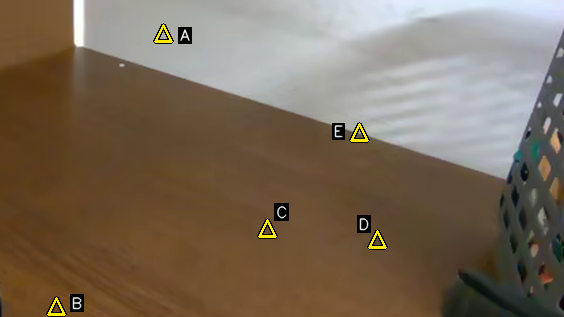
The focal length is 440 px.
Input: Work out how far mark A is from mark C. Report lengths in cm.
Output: Approx. 41.0 cm.
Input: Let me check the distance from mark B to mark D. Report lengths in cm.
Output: Approx. 28.3 cm.
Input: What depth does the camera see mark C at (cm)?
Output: Approx. 40.8 cm.
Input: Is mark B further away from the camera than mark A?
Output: No.
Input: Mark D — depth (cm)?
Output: Approx. 43.2 cm.
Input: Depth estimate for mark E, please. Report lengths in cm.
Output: Approx. 64.3 cm.
